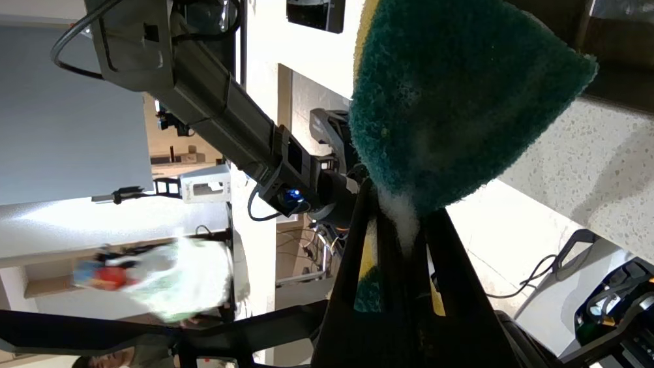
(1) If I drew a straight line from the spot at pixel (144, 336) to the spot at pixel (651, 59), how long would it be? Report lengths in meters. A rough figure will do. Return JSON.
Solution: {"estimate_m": 0.59}
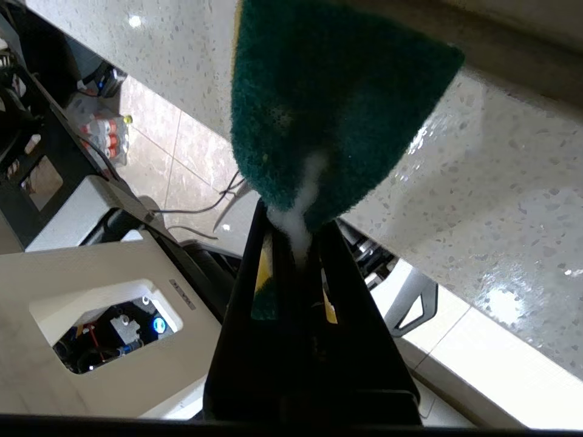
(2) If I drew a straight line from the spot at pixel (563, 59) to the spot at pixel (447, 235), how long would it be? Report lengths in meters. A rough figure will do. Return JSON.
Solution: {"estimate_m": 0.09}
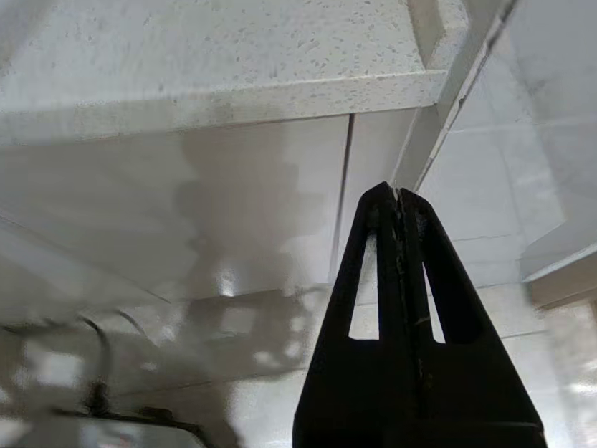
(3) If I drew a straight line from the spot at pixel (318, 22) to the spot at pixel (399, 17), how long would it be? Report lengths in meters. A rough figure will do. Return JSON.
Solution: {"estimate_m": 0.05}
